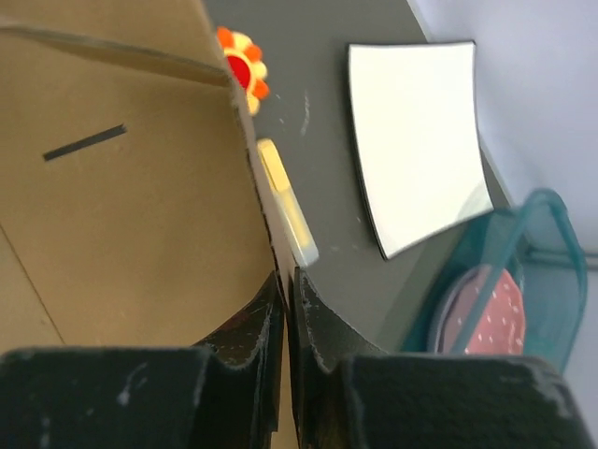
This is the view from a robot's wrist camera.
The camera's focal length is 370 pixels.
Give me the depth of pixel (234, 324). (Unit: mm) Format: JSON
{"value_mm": 91}
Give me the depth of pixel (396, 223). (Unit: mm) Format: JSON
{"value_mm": 392}
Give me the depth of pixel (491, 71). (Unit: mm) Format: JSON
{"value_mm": 454}
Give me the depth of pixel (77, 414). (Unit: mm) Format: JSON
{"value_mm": 29}
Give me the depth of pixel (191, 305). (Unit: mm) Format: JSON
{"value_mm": 179}
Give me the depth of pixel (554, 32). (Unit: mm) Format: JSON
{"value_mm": 382}
